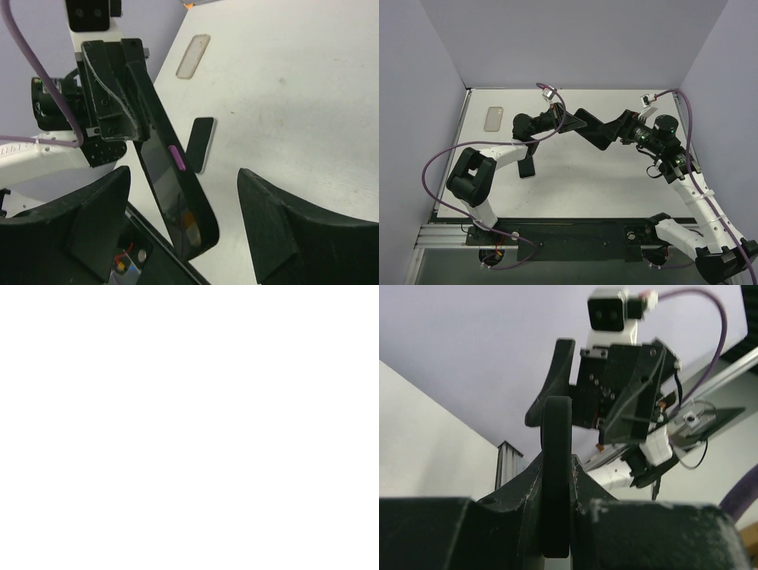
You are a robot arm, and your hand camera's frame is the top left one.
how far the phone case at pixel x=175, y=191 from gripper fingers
1.6cm
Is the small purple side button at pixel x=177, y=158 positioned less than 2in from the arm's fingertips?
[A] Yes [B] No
[A]
